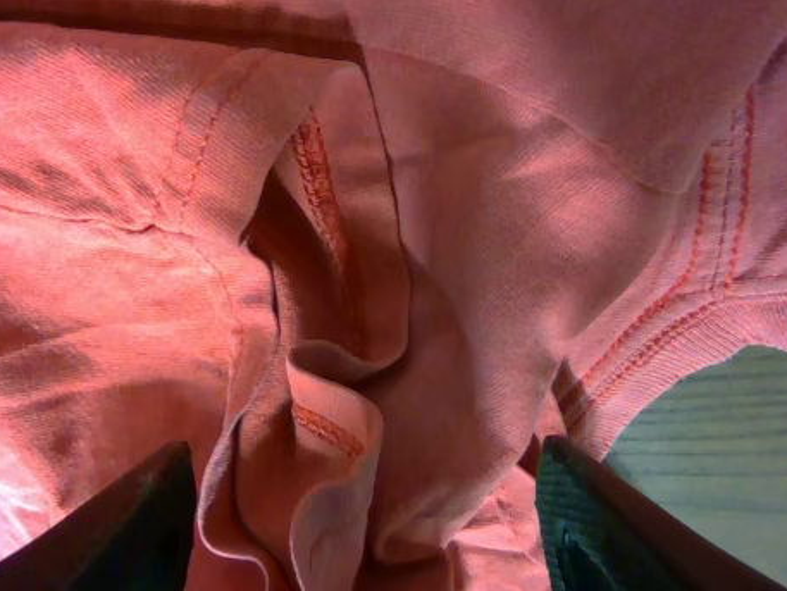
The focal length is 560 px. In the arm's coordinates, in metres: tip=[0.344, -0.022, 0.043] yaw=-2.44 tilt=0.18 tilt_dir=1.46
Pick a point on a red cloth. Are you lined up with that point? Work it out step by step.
Red cloth: pixel (338, 226)
Spot straight below the gripper: (385, 336)
Error right in the picture ≈ -0.011 m
Error up in the picture ≈ 0.024 m
Picture right, in the arm's axes = (cos(yaw), sin(yaw)) = (cos(-2.44), sin(-2.44)) = (-0.764, -0.645)
Picture up, in the arm's axes = (-sin(yaw), cos(yaw)) = (0.645, -0.764)
Move = error right × picture right + error up × picture up = -0.011 × (-0.764, -0.645) + 0.024 × (0.645, -0.764) = (0.024, -0.011) m
New position = tip + move = (0.344, -0.022) + (0.024, -0.011) = (0.368, -0.033) m
Length of the move = √(0.024² + (-0.011)²) = 0.026 m
Lined up (within 0.02 m)? 0.026 ≥ 0.02, so no
